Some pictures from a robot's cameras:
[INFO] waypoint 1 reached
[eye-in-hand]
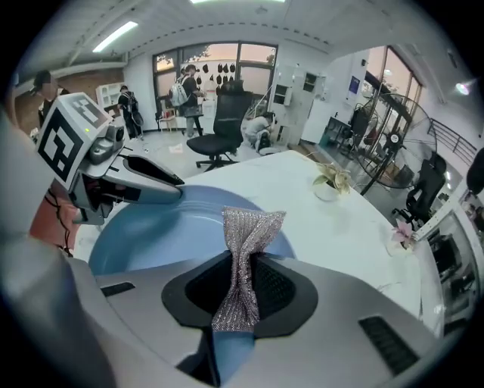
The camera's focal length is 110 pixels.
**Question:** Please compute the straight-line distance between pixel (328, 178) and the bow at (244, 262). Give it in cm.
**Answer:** 22.3

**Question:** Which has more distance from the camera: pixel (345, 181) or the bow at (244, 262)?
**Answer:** pixel (345, 181)

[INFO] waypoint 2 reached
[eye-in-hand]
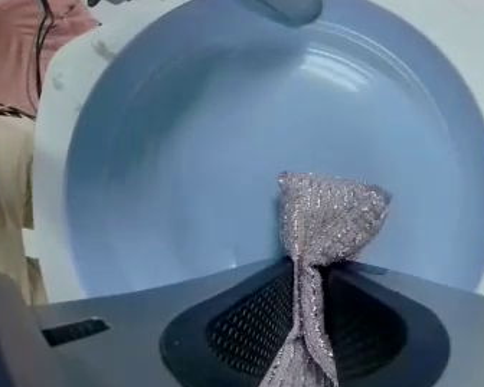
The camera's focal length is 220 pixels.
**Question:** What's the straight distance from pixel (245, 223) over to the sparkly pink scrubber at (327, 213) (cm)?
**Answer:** 5.0

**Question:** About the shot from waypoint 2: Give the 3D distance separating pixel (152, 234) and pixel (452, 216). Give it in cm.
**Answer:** 19.0

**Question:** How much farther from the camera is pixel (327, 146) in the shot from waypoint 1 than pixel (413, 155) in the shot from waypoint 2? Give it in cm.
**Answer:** 238.4

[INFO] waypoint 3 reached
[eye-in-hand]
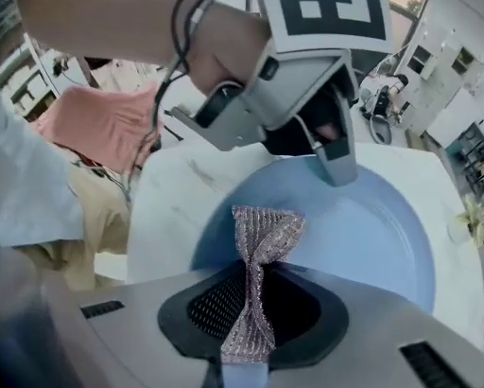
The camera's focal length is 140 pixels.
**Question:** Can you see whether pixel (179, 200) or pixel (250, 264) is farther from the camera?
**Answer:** pixel (179, 200)

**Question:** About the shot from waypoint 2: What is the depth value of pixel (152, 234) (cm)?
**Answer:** 14.1

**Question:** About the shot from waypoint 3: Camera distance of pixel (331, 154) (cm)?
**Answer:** 9.8

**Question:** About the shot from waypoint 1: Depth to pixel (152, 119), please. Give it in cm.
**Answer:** 249.9

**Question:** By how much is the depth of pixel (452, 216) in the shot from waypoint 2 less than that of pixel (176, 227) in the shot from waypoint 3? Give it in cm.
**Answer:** 4.8

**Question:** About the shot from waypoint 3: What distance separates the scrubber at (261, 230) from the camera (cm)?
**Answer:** 11.1

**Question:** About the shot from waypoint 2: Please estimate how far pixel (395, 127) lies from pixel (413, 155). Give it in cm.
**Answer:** 2.4

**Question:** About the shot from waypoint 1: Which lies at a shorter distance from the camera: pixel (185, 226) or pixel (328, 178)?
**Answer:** pixel (185, 226)

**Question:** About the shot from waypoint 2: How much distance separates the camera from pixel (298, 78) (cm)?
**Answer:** 13.2

